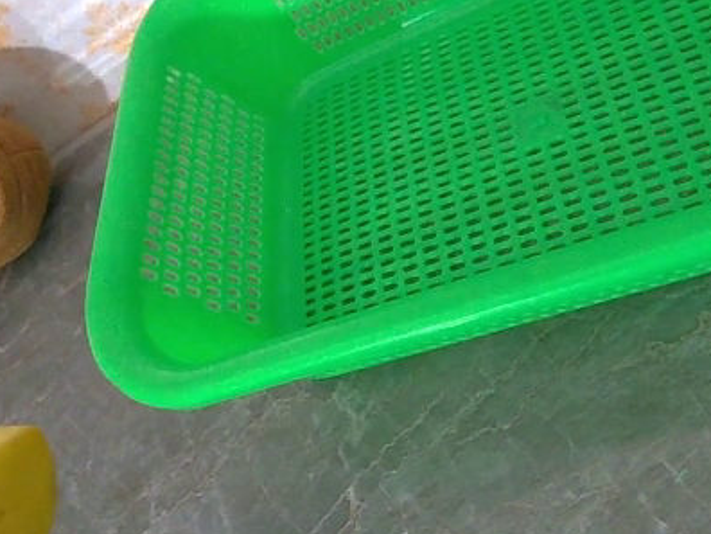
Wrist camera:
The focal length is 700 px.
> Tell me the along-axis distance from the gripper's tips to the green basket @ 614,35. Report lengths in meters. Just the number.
0.278
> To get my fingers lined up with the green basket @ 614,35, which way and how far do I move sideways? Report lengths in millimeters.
106 to the right
